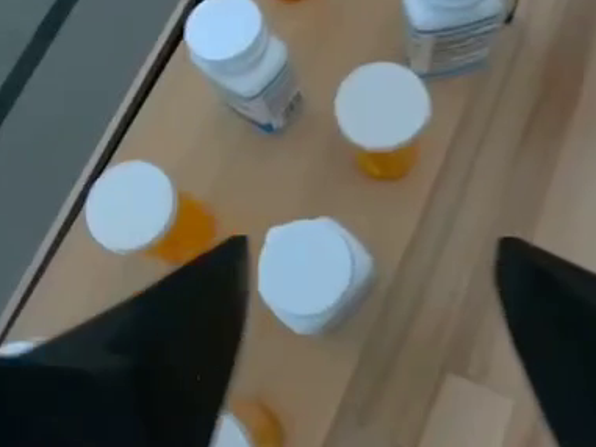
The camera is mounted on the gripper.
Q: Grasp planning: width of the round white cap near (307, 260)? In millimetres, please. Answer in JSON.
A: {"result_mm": 38}
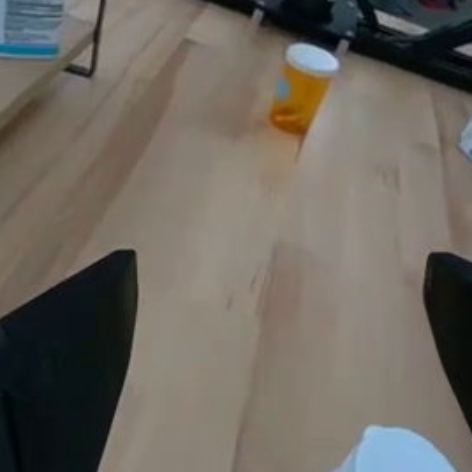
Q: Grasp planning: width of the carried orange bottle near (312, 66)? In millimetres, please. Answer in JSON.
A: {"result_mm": 39}
